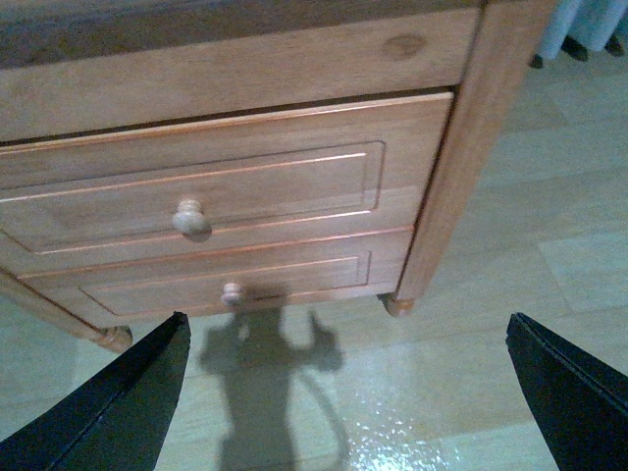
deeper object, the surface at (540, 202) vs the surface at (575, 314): surface at (540, 202)
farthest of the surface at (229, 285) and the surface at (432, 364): surface at (432, 364)
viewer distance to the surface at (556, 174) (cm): 70.6
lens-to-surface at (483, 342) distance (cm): 55.6
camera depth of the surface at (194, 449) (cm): 50.8
